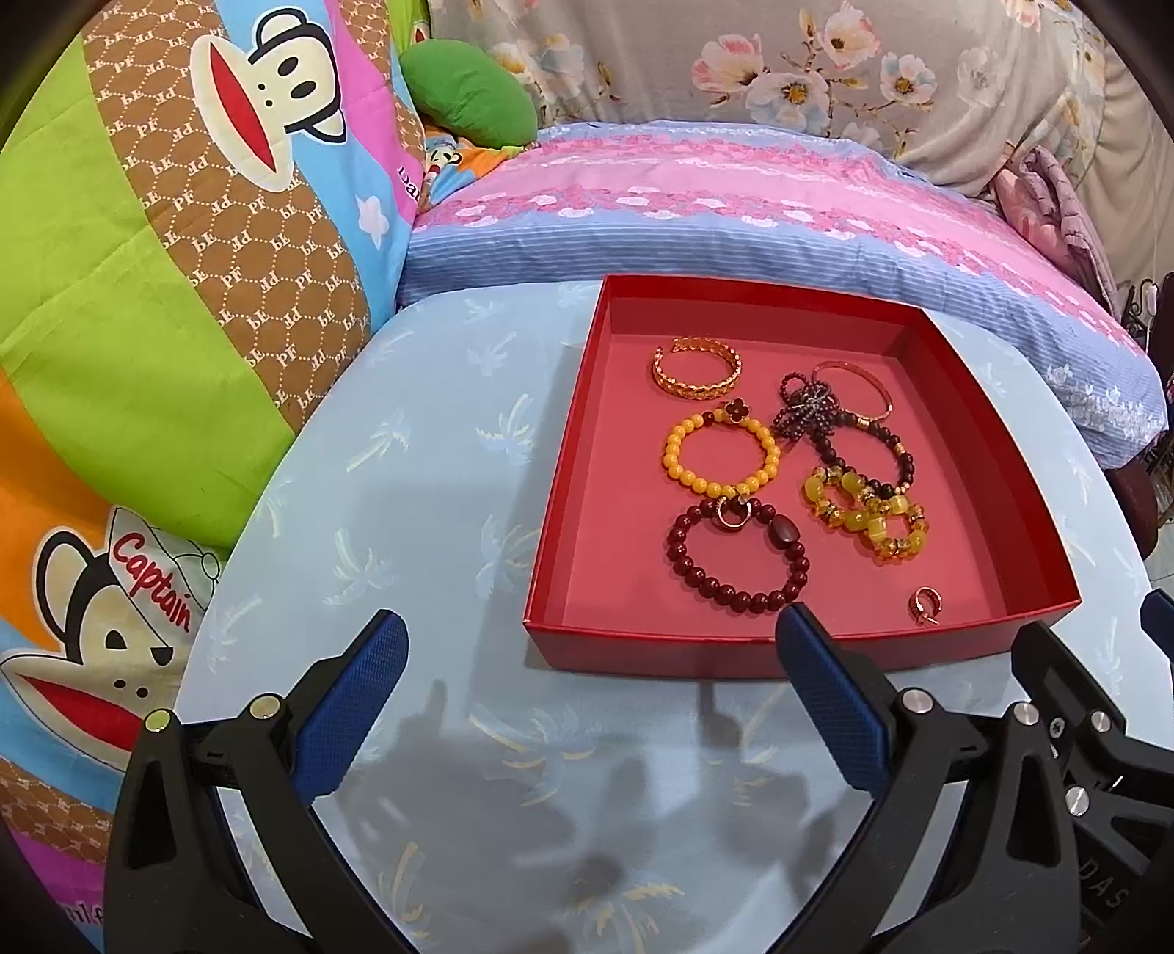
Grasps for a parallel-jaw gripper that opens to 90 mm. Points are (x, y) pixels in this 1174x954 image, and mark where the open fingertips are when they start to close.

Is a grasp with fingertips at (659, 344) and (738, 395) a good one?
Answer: No

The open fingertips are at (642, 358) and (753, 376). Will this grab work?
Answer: Yes

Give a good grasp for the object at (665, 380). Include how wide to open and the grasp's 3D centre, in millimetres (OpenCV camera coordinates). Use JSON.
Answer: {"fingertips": [[638, 361], [755, 375]], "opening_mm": 78, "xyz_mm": [71, -71, 282]}

